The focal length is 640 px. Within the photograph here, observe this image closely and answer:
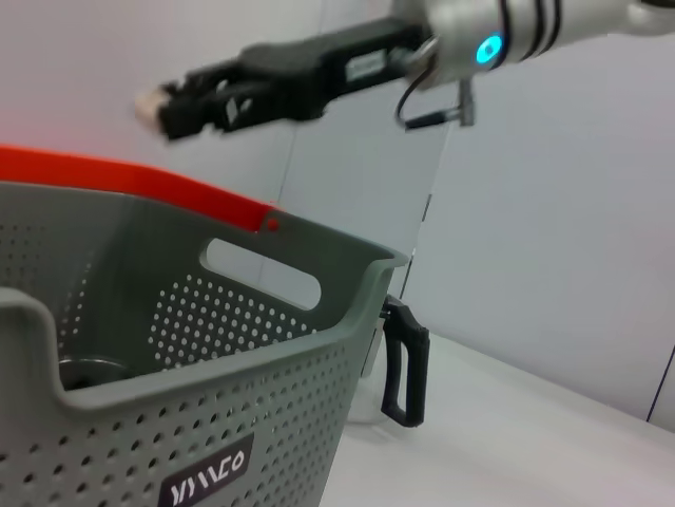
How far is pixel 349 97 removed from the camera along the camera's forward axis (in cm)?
74.9

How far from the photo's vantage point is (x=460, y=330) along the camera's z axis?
39.49 inches

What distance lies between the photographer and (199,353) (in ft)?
1.661

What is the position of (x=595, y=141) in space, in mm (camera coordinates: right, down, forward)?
(368, -162, 902)

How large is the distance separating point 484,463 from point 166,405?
0.442 metres

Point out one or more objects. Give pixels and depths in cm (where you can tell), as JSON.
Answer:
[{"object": "bin", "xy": [265, 392], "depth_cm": 29.5}, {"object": "small white block", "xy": [151, 102]}]

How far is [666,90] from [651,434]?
0.446 m

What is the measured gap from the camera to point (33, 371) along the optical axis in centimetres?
18.3

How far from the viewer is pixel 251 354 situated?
27.3 centimetres

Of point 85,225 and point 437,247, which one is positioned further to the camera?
point 437,247

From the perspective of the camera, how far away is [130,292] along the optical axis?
51.8 centimetres

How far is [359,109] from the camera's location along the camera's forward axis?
776 mm

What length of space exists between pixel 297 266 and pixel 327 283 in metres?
0.028

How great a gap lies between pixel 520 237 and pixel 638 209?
16.0cm

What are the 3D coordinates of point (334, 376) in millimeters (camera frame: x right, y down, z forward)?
(2, 67, 364)

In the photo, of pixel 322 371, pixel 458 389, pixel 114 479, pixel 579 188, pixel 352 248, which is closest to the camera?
pixel 114 479

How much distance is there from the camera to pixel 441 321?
3.338ft

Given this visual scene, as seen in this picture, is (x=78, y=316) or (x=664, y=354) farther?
(x=664, y=354)
